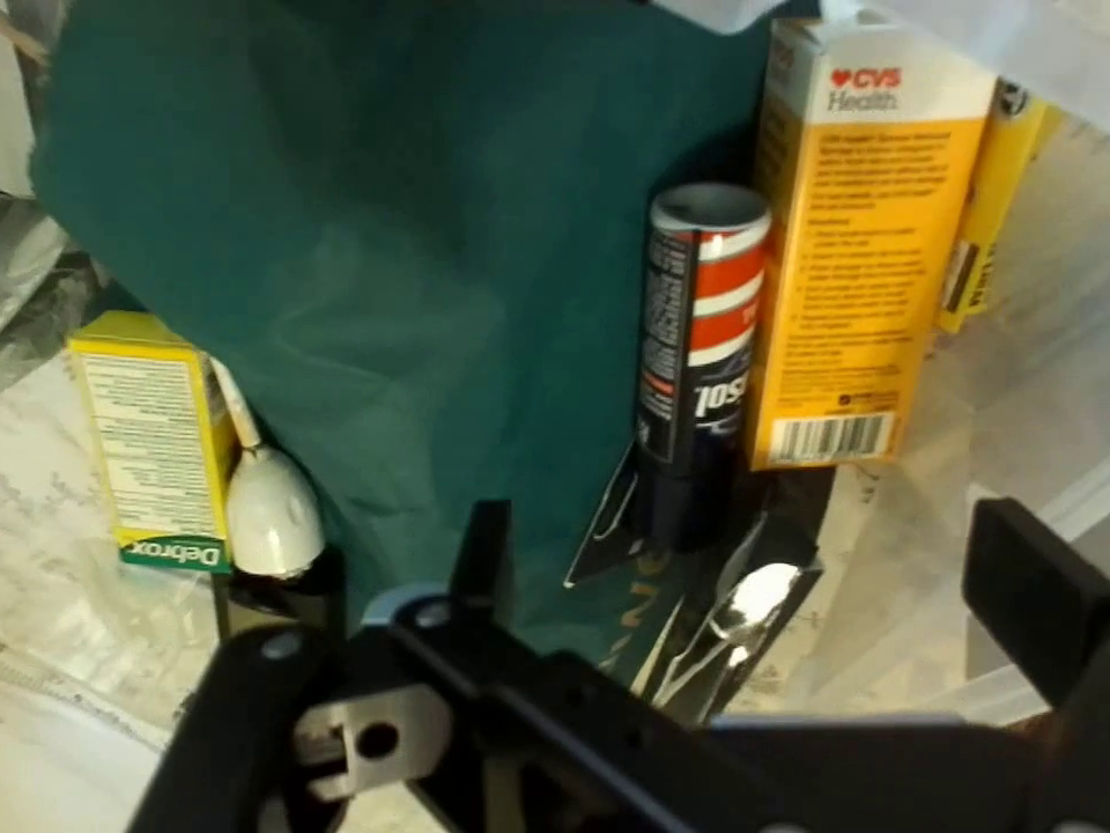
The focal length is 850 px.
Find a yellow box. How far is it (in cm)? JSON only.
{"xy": [154, 440], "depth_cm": 31.6}
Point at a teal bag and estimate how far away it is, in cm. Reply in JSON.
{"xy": [396, 289], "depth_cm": 20.9}
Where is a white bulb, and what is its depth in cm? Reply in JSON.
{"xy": [273, 514], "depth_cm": 32.5}
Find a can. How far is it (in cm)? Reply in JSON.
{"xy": [703, 334], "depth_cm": 25.7}
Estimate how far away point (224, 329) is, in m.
0.21
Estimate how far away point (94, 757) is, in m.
1.12
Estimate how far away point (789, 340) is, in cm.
25.9
